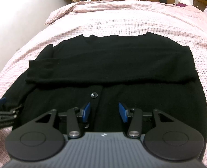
**Question:** Estimate how far from the lens the point at x=129, y=104 is. A rough figure will do. Reply in plain English.
**Answer:** The distance from the camera to the point at x=129, y=104 comes out to 162 mm.

**Question:** How far does the pillow at pixel x=59, y=16 lie from the point of view of this shot? A rough figure will do. Reply in plain English.
**Answer:** Measured from the camera, the pillow at pixel x=59, y=16 is 824 mm away.

**Question:** Please tell me the depth of the point at x=68, y=105 as seen from the camera. A rough figure will do. Reply in plain English.
**Answer:** The z-distance from the camera to the point at x=68, y=105 is 182 mm.

**Question:** Is the camera closer to the black buttoned cardigan at pixel x=116, y=66 than to the button placket at pixel x=94, y=95? (Y/N)
**Answer:** N

